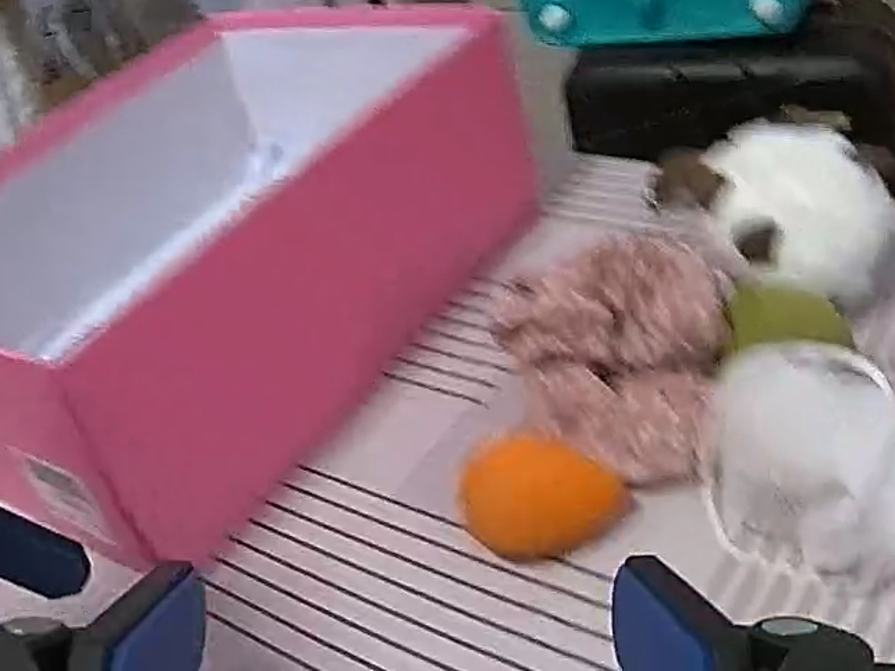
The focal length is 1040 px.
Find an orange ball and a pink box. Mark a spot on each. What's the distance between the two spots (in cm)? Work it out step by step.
Orange ball: pixel (529, 494), depth ≈ 33.5 cm
Pink box: pixel (166, 294), depth ≈ 34.6 cm
Difference across the image ≈ 13.8 cm
Depth difference = 34.6 - 33.5 = 1.1 cm
Total distance = √(difference across the image² + depth difference²) = √(13.8² + 1.1²) = 13.8 cm
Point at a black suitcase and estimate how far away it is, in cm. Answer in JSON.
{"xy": [853, 67], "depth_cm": 90.0}
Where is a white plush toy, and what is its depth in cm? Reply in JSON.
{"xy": [792, 199], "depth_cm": 38.2}
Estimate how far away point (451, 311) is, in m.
0.483
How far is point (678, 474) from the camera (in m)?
0.352
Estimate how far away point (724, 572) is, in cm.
32.3
